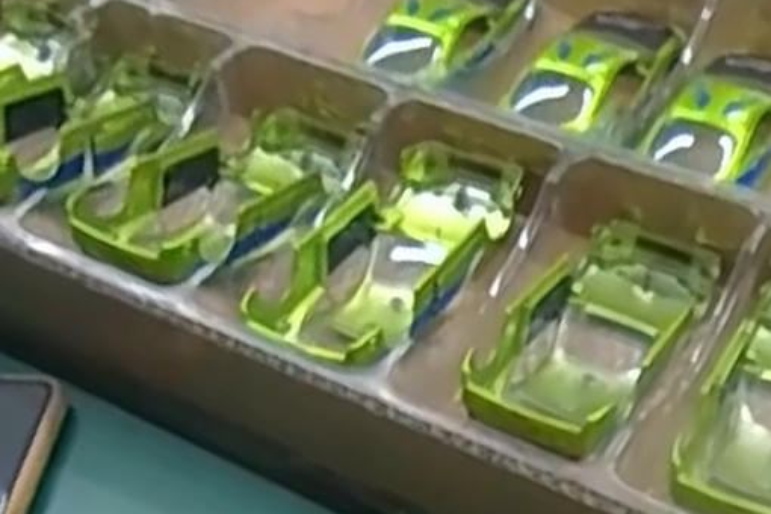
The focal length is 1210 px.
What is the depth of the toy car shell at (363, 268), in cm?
46.5
